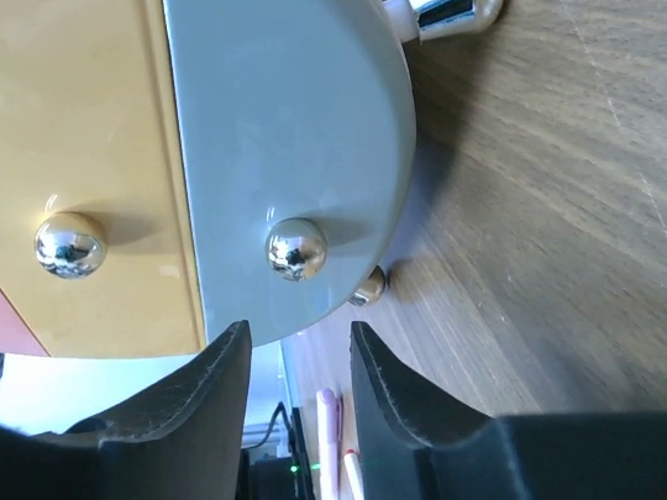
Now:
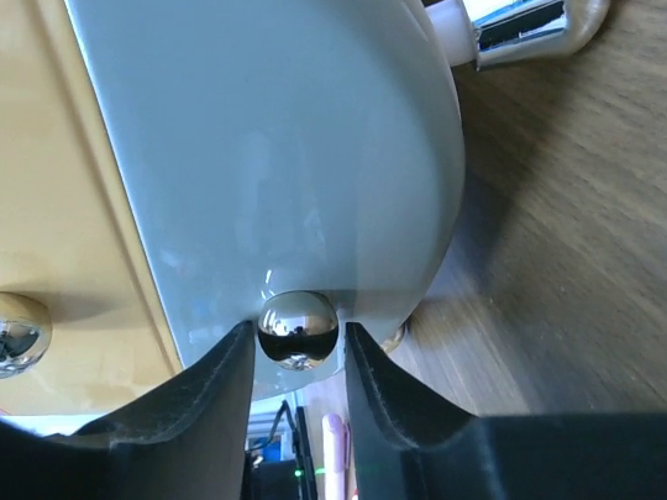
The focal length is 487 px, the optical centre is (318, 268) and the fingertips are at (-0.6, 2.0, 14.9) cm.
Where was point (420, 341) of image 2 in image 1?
[399, 294]
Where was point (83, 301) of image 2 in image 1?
[133, 223]
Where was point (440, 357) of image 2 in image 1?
[420, 309]
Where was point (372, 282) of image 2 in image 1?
[352, 213]
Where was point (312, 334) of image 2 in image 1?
[306, 255]
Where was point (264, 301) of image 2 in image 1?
[271, 231]
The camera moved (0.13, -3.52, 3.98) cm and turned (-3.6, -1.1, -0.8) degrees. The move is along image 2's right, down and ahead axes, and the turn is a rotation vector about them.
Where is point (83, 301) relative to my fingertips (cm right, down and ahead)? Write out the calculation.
Same point in image 1: (133, 223)
Lens distortion: small
Without the rotation = (133, 223) rotated by (3.6, 1.1, 0.8) degrees = (143, 190)
Shift in y = 190 - 301 = -111 px
Pixels from centre = 190 - 268 = -78 px
Depth = (focal length * move down - pixels from centre * move ahead) / shift = (487 * (-3.52) - (-78) * 3.98) / (-111) = (-1714.24 - (-310.44)) / (-111) = -1403.8 / (-111) = 12.6 cm
Right of the camera = (x - centre x) * depth / focal length = (83 - 318) * 12.6 / 487 = -6.1 cm
Down from the camera = (y - centre y) * depth / focal length = (301 - 268) * 12.6 / 487 = 0.9 cm
Offset = (right, down, depth) - fingertips = (-6.1, 0.9, 12.6) - (-0.6, 2.0, 14.9) = (-5.5, -1.1, -2.3) cm
Is that point where the fingertips would close? no
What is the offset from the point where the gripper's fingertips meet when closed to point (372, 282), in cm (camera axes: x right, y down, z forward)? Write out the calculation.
Same point in image 1: (352, 213)
Lens distortion: small
Without the rotation = (352, 213) rotated by (3.6, 1.1, 0.8) degrees = (363, 182)
Shift in y = 182 - 282 = -100 px
Pixels from centre = 182 - 268 = -86 px
Depth = (focal length * move down - pixels from centre * move ahead) / shift = (487 * (-3.52) - (-86) * 3.98) / (-100) = (-1714.24 - (-342.28)) / (-100) = -1371.96 / (-100) = 13.7 cm
Right of the camera = (x - centre x) * depth / focal length = (372 - 318) * 13.7 / 487 = 1.5 cm
Down from the camera = (y - centre y) * depth / focal length = (282 - 268) * 13.7 / 487 = 0.4 cm
Offset = (right, down, depth) - fingertips = (1.5, 0.4, 13.7) - (-0.6, 2.0, 14.9) = (2.1, -1.6, -1.2) cm
Is that point where the fingertips would close? no
